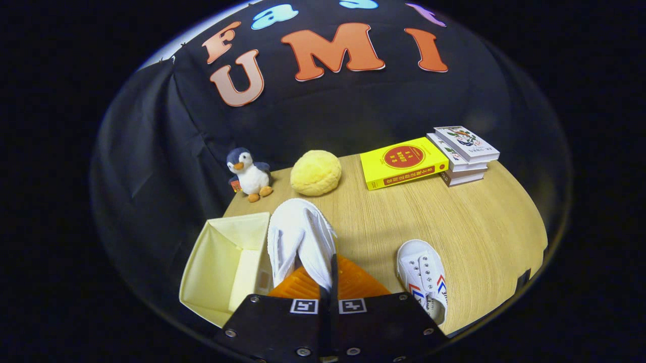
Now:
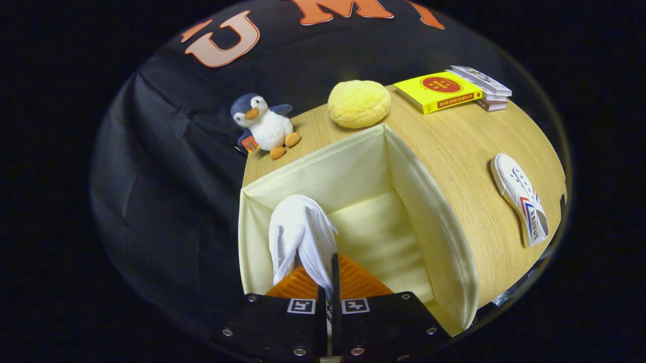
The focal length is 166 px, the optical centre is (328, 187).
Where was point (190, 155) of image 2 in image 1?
[198, 173]
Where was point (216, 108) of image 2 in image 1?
[228, 140]
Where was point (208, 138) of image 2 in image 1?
[216, 165]
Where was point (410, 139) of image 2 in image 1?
[339, 212]
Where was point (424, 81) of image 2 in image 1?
[388, 153]
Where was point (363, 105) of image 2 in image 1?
[309, 179]
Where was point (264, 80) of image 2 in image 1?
[265, 133]
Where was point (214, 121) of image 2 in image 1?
[223, 152]
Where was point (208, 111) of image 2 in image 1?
[221, 141]
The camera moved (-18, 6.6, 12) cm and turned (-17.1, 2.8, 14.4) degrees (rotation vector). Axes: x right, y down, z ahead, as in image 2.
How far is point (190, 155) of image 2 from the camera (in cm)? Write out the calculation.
Match in image 1: (198, 173)
Lens distortion: too large to triangulate
Estimated depth ≈ 55.6 cm
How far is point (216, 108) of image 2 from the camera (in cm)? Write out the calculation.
Match in image 1: (228, 140)
Lens distortion: too large to triangulate
Estimated depth ≈ 53.6 cm
